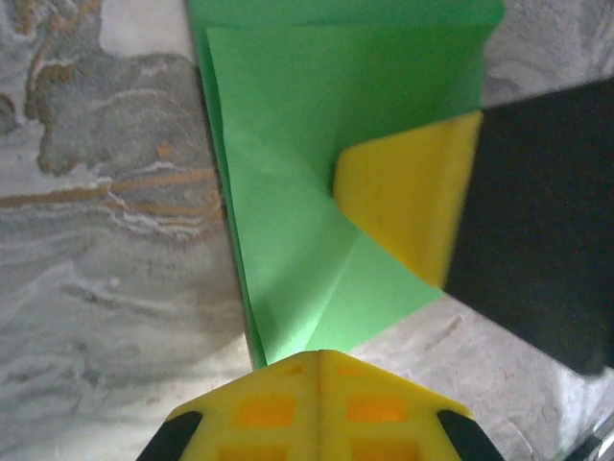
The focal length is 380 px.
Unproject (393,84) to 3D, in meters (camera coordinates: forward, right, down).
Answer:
(0.105, 0.023, -0.041)

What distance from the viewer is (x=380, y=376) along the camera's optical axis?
0.245ft

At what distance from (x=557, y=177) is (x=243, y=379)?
69 mm

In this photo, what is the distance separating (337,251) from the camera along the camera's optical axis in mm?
110

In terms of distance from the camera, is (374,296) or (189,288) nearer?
(189,288)

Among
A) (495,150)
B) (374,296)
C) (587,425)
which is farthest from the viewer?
(587,425)

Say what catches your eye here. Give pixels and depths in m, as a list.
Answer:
- paper [289,192]: 0.095 m
- tabletop [97,250]: 0.073 m

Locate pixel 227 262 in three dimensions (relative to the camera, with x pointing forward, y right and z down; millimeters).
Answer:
(91, -20, 8)

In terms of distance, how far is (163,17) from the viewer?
69 mm

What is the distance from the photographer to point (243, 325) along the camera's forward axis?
0.098 metres

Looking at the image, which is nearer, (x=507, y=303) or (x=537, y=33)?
(x=507, y=303)

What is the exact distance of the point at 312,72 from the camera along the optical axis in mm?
89

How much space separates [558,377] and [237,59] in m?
0.314

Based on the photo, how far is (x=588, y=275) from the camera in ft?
0.209

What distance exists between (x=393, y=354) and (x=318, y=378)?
0.077 metres

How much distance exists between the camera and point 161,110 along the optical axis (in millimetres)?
73

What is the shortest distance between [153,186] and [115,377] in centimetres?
4.3

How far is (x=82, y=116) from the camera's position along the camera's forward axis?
6.6 cm
